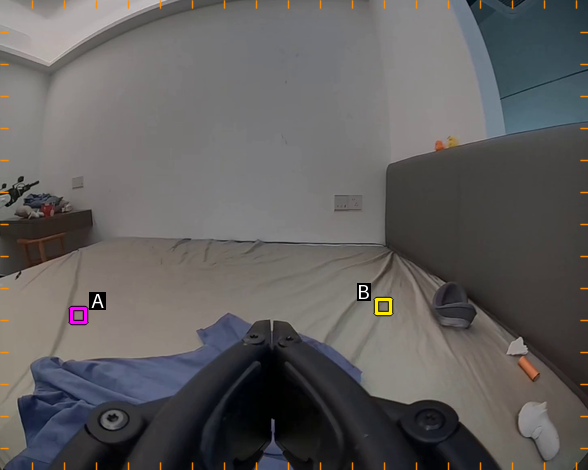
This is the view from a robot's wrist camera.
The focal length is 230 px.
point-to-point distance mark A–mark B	0.910 m
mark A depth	0.441 m
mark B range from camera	0.640 m
